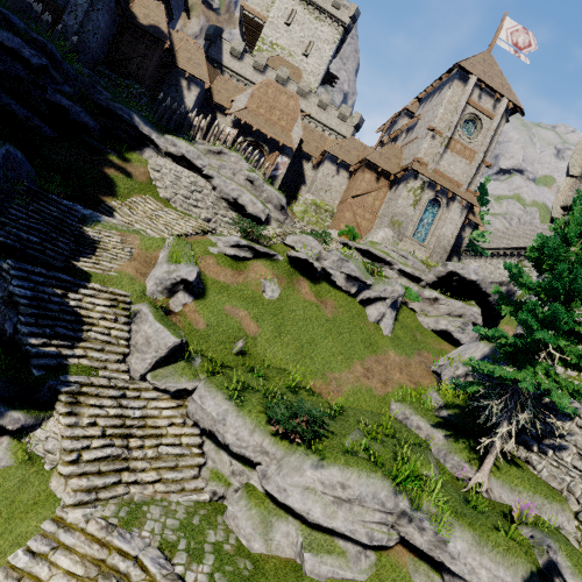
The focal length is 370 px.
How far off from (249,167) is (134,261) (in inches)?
498

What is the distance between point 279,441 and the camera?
10.8 metres

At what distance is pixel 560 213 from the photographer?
17.3 m

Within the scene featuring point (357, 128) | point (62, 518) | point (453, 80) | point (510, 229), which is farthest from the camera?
point (357, 128)

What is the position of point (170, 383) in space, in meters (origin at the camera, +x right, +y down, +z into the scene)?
(-3.88, 3.02, 12.36)

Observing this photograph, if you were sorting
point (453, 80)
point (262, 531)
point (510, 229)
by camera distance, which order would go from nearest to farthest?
point (262, 531), point (453, 80), point (510, 229)

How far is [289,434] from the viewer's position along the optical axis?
10.6 metres

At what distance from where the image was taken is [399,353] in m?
20.0

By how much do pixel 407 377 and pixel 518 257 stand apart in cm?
2702

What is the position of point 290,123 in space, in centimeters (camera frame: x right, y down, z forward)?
(4, -1493, 3352)

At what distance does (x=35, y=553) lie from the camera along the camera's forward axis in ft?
26.5

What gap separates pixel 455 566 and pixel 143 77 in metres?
33.3

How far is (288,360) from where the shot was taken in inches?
649

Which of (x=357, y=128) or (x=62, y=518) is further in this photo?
(x=357, y=128)

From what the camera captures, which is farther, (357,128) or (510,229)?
(357,128)

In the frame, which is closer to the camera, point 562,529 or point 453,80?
point 562,529

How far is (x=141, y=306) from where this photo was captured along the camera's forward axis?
1439cm

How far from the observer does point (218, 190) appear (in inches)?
977

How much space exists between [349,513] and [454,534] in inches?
96.2

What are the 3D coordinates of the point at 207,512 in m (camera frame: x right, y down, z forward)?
(-2.25, 6.08, 10.30)

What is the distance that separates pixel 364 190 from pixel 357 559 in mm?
28114

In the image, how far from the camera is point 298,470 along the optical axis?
32.5 feet

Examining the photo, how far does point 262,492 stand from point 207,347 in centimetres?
597
